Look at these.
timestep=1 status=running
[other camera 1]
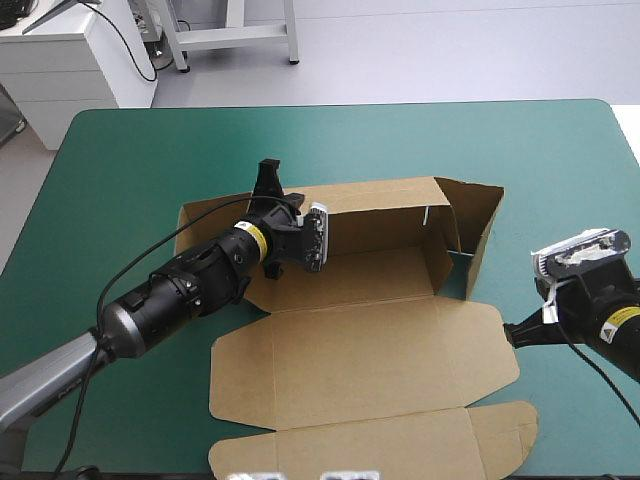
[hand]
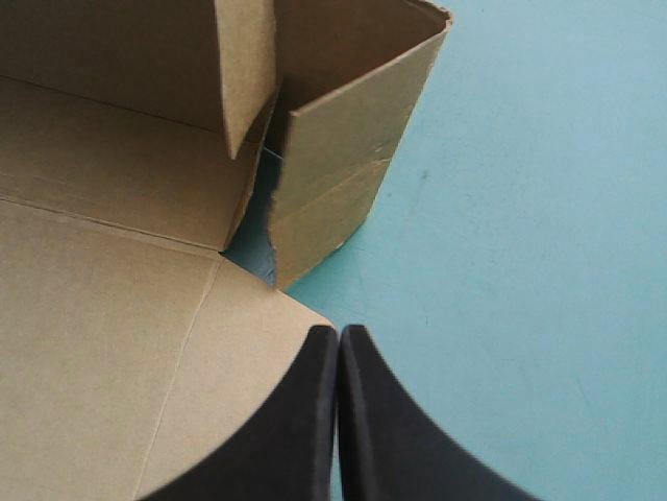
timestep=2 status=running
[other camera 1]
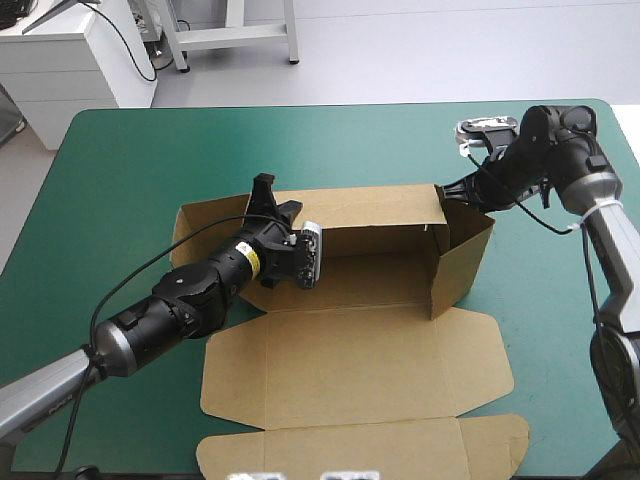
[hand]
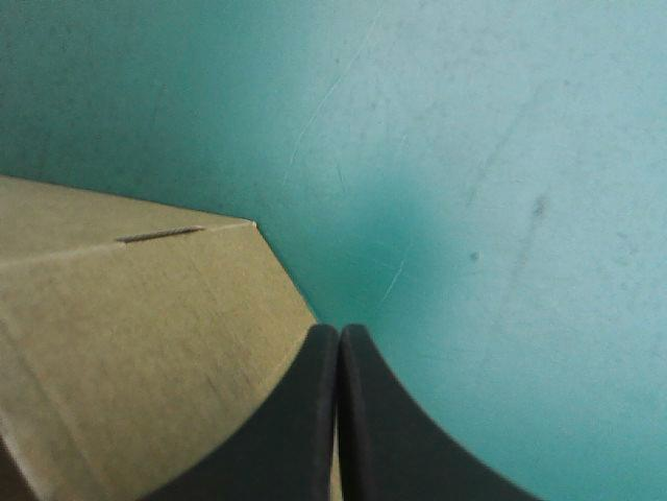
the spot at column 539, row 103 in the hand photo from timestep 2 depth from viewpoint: 24.0 centimeters
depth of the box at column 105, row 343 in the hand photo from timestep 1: 31.6 centimeters
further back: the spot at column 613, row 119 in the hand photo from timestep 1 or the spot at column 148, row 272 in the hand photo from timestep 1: the spot at column 613, row 119 in the hand photo from timestep 1
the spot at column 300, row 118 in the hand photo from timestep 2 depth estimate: 25.2 centimeters
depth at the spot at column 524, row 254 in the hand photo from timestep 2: 24.6 centimeters
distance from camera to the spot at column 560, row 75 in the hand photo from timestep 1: 49.7 centimeters
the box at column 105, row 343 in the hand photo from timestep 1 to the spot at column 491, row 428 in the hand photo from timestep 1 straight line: 25.1 centimeters
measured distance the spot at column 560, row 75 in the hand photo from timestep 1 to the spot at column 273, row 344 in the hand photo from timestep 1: 37.6 centimeters
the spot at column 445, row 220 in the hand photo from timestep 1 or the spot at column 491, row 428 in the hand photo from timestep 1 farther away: the spot at column 445, row 220 in the hand photo from timestep 1
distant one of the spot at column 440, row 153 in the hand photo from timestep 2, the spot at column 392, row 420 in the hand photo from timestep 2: the spot at column 440, row 153 in the hand photo from timestep 2
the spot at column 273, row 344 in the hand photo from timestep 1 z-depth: 33.4 centimeters
